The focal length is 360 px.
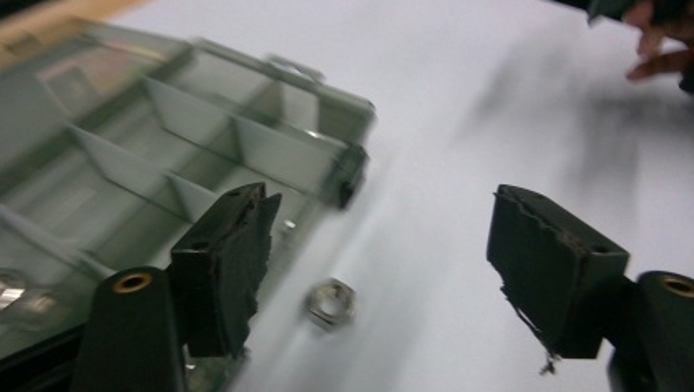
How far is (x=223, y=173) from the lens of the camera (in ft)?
0.705

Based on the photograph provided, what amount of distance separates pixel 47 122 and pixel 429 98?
26.4 cm

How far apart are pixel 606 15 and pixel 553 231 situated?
0.725 feet

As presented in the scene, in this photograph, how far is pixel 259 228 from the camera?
0.297ft

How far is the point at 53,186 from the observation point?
194mm

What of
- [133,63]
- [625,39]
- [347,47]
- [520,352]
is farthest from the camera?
[625,39]

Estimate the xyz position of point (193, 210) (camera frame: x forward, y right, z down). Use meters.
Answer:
(0.182, -0.078, 0.007)

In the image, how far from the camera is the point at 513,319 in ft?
0.605

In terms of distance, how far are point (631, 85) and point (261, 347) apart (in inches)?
14.99

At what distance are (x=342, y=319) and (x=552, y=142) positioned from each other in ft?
0.694

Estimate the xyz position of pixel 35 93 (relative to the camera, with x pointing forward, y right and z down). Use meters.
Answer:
(0.242, -0.210, -0.069)

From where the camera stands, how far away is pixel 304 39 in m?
0.320

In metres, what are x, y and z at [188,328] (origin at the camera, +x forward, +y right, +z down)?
(0.070, -0.031, 0.026)

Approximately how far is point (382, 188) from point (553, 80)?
0.210 meters

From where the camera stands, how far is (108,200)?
0.661ft

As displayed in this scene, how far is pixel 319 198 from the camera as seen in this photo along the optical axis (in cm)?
17.8

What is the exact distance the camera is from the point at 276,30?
32.4 centimetres

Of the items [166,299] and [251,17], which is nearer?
[166,299]

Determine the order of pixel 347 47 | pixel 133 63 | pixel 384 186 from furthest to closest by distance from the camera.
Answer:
pixel 347 47 > pixel 133 63 > pixel 384 186

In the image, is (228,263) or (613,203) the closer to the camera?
(228,263)

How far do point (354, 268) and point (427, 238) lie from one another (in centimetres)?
4.7

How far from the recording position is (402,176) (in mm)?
235

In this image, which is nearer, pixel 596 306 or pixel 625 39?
pixel 596 306
